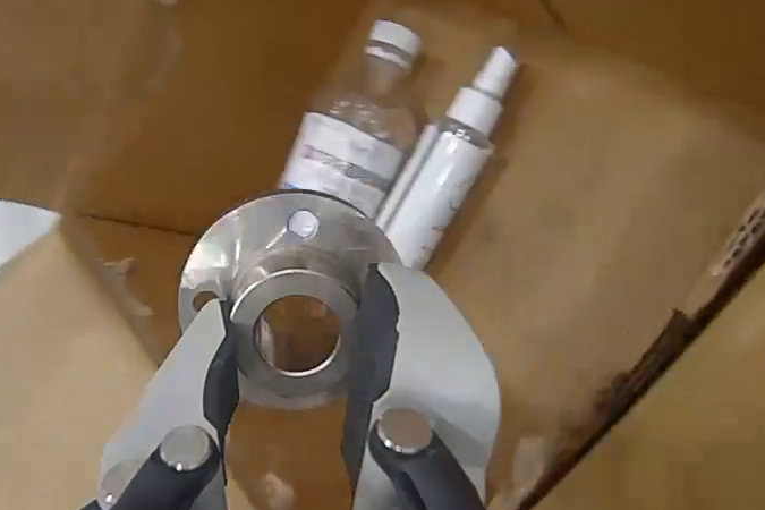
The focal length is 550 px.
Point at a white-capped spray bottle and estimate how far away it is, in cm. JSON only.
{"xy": [453, 149], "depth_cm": 29.3}
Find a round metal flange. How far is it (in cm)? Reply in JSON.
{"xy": [328, 236], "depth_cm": 13.0}
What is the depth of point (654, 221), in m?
0.25
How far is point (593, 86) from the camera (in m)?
0.28
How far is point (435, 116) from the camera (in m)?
0.33
